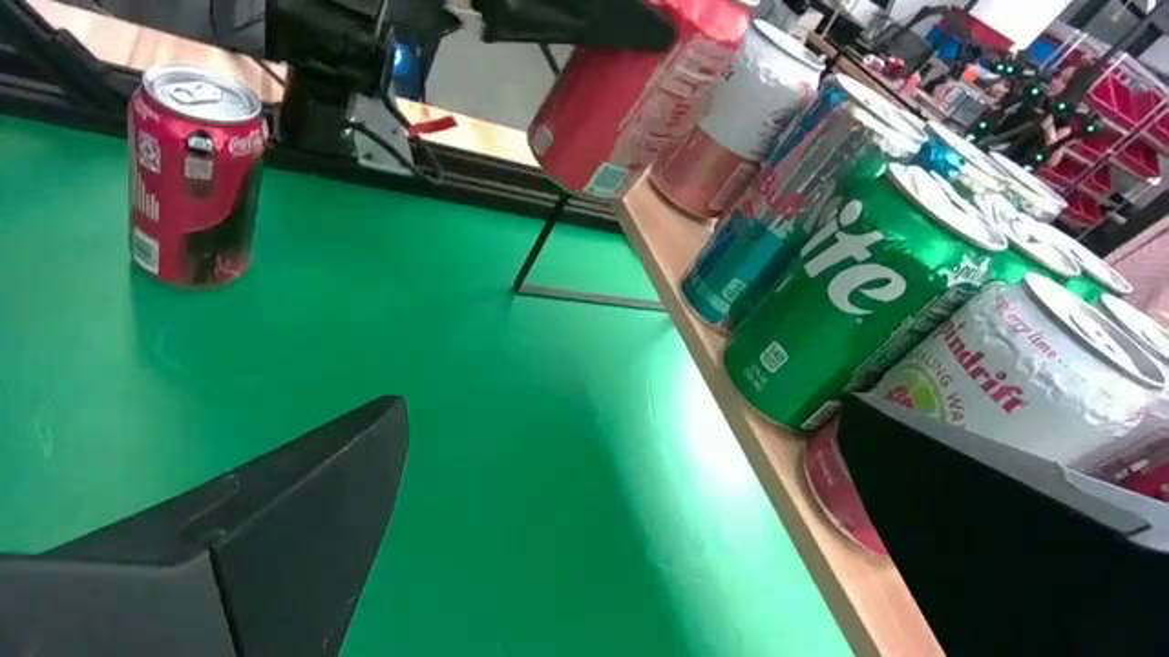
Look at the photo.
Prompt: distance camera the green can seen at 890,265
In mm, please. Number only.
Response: 228

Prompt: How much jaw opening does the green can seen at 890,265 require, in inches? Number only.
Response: 2.3

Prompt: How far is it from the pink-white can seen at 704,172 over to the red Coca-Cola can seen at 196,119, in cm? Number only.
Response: 29.4

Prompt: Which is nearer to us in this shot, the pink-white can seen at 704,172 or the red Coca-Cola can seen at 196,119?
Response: red Coca-Cola can

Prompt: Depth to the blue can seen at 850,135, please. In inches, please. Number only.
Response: 10.5

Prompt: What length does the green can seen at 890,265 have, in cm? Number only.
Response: 11.8

